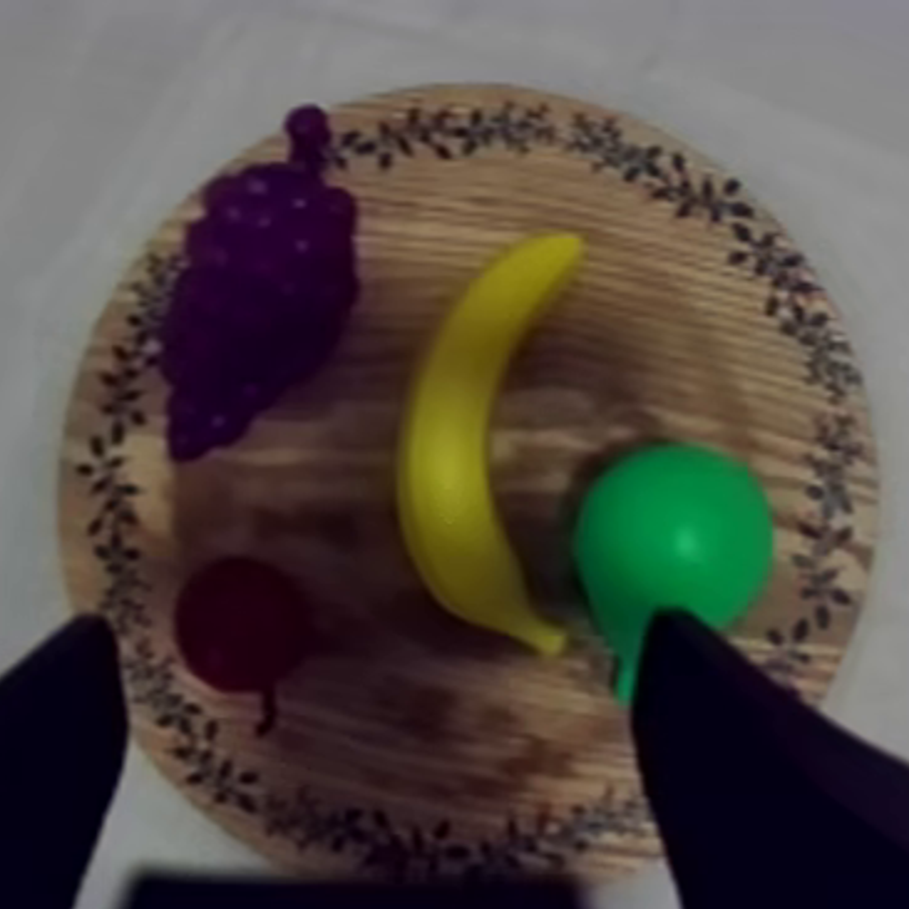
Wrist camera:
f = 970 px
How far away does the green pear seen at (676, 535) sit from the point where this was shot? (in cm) That's 28.8 cm.
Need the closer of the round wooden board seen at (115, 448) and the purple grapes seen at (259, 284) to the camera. The purple grapes is closer to the camera.
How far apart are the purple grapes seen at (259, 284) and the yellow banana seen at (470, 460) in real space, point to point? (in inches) Roughly 3.6 in in a straight line.
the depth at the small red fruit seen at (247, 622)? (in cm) 31.8 cm, roughly.
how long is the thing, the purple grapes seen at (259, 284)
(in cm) Estimated 12.4 cm.
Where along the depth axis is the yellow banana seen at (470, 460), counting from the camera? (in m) It's roughly 0.320 m from the lens.
